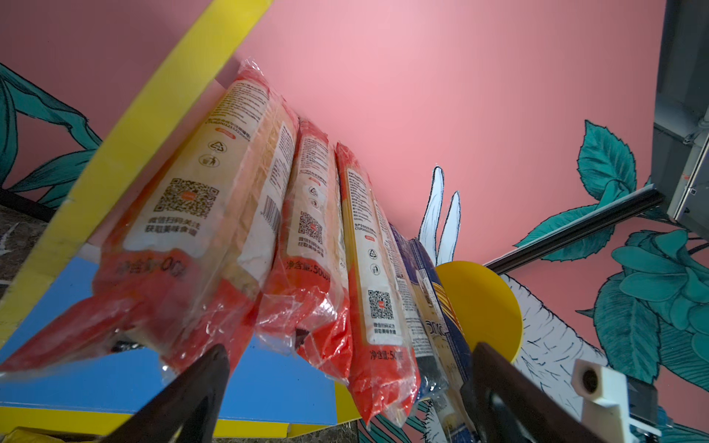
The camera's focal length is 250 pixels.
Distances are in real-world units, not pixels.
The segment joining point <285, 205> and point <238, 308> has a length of 9.1 centimeters.
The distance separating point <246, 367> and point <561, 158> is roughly 72.7 centimeters.
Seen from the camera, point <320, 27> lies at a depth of 31.9 centimeters.
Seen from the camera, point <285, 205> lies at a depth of 19.7 centimeters.
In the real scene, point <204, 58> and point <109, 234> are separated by 8.4 centimeters, point to point.
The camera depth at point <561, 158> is 53.5 centimeters.
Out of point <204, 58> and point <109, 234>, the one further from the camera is point <109, 234>.
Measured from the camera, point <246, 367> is 40.5 centimeters away.
